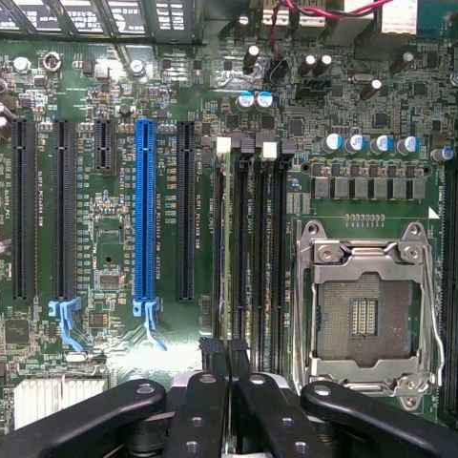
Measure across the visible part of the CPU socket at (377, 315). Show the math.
True size ≈ 7.8 cm
Opposite edges: (291, 314), (436, 316)
Apparent size = √((436 - 291)² + (316 - 314)²) = 145 px
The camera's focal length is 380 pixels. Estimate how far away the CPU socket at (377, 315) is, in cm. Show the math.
Depth = focal length · true size / apparent size = 380 · 7.8 / 145 = 20.4 cm
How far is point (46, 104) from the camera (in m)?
0.191
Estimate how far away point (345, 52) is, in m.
0.198
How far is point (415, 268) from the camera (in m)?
0.196
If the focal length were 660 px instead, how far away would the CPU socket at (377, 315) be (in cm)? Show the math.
Depth = focal length · true size / apparent size = 660 · 7.8 / 145 = 35.5 cm
